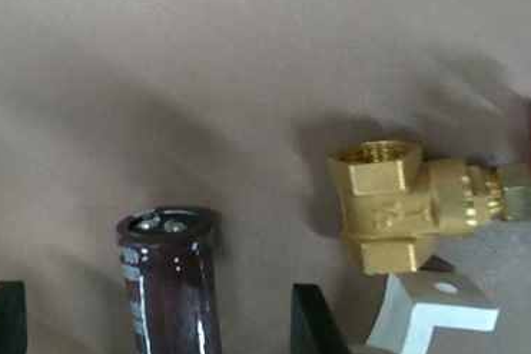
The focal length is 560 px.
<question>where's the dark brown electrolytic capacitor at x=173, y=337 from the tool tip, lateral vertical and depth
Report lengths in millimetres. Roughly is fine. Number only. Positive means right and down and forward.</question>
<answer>(5, 2, -6)</answer>
